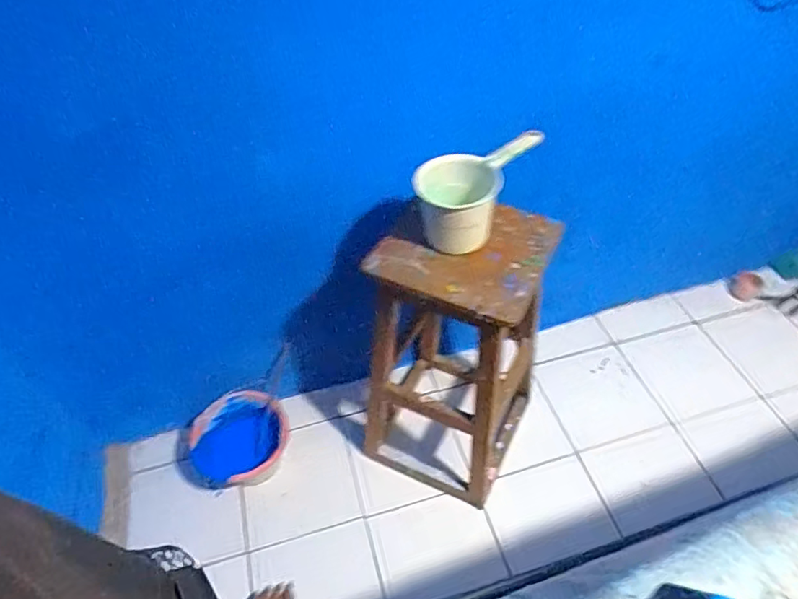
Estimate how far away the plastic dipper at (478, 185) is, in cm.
96.7
